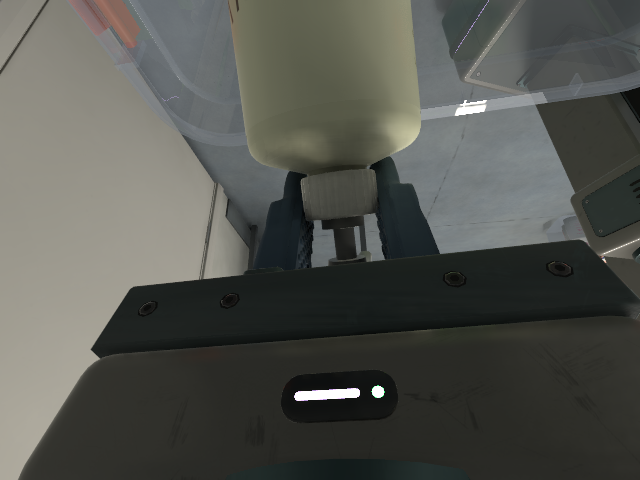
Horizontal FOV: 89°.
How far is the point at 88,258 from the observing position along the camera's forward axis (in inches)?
28.15

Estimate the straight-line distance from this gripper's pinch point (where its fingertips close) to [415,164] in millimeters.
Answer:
1263

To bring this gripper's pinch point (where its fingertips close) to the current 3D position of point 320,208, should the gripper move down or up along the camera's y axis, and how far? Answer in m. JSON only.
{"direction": "down", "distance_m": 0.018}

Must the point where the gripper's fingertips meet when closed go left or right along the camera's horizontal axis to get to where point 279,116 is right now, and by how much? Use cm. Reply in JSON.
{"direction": "left", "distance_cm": 2.3}

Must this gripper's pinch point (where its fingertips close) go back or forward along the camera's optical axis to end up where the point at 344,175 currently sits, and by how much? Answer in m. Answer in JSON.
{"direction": "back", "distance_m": 0.046}

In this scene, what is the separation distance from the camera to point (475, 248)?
81.00 inches

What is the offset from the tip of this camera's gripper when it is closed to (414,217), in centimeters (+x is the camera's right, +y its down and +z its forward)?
(2.1, 2.2, -5.1)

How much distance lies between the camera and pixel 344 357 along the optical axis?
0.193ft

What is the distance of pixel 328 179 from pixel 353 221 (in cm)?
1.9

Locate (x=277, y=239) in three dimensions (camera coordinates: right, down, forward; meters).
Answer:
(-0.015, 0.000, 0.112)

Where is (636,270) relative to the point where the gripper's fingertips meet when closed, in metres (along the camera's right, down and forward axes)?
(0.447, 0.074, 0.311)

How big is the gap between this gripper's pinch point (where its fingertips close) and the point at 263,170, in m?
1.242

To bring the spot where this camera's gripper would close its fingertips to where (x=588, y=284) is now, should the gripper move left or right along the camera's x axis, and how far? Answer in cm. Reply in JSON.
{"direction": "right", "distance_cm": 4.1}

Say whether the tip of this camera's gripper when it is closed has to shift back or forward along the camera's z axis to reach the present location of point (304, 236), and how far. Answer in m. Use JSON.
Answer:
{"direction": "back", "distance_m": 0.041}

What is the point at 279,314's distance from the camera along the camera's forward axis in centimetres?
7.0

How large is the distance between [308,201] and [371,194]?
24 mm

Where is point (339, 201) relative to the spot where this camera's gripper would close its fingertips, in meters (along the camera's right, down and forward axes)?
(-0.004, 0.016, -0.046)

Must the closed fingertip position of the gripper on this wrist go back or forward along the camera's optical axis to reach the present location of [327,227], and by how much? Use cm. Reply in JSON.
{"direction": "back", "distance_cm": 3.6}

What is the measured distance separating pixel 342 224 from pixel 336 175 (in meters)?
0.019

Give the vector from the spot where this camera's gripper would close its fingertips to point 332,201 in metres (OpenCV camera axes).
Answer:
(-0.006, 0.016, -0.045)
